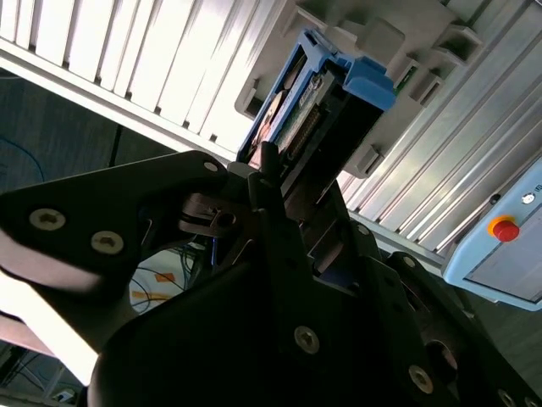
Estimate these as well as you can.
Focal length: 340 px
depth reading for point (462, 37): 0.353 m
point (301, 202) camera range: 0.137 m
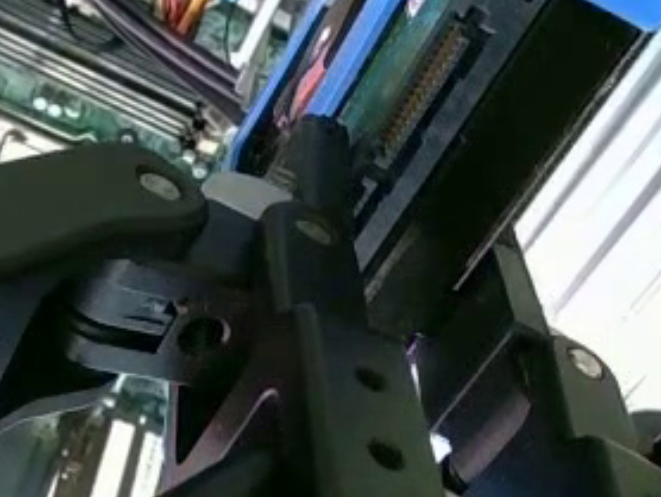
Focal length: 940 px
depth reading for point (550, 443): 0.110 m
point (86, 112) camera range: 0.458 m
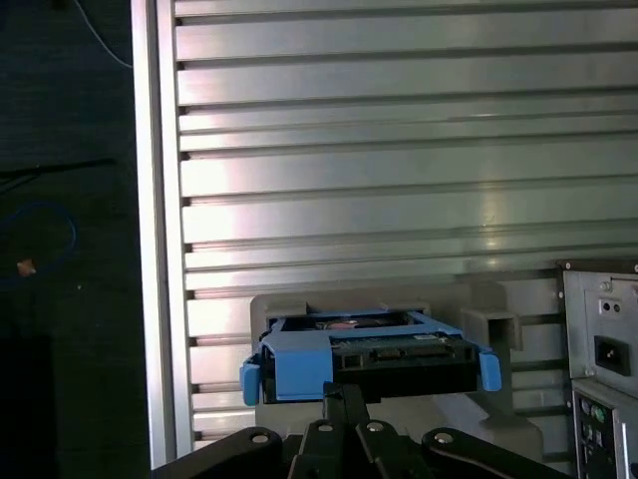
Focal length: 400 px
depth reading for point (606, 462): 0.294 m
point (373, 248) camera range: 0.341 m
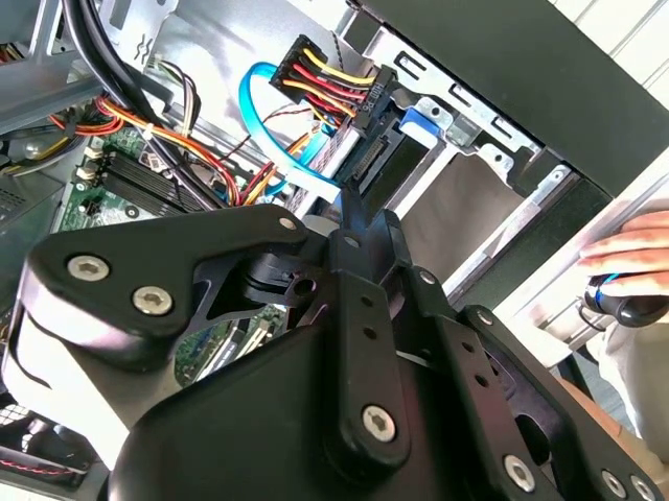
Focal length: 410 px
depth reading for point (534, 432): 0.097 m
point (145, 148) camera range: 0.320 m
